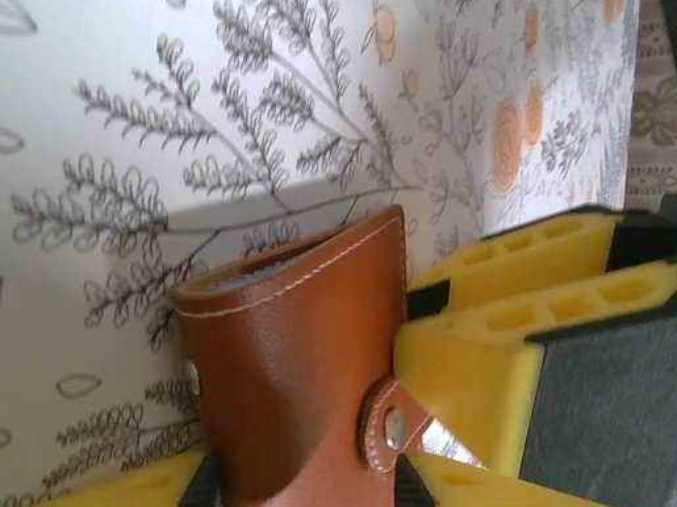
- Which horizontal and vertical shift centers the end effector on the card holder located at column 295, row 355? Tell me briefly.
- Go 0.003 meters to the left and 0.021 meters up.
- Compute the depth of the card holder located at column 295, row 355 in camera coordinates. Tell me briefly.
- The camera is 0.092 meters from the card holder located at column 295, row 355.
